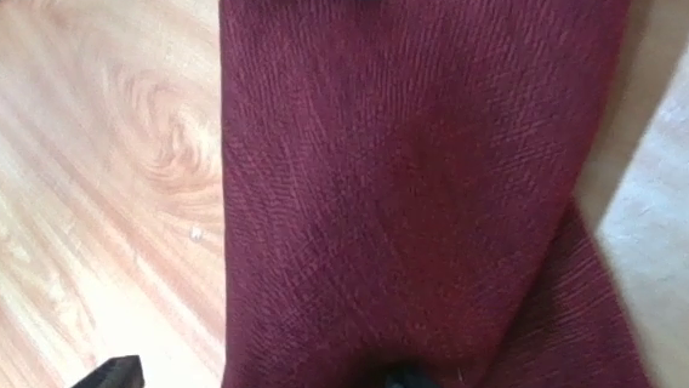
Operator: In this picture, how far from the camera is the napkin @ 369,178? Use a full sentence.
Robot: In this image, the depth of the napkin @ 369,178 is roughly 140 millimeters.
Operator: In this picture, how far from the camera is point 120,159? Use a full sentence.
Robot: In this image, the depth of point 120,159 is roughly 246 millimeters.
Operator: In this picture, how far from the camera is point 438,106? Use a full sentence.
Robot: In this image, the depth of point 438,106 is roughly 139 millimeters.
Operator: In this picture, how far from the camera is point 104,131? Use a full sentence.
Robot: In this image, the depth of point 104,131 is roughly 251 millimeters.
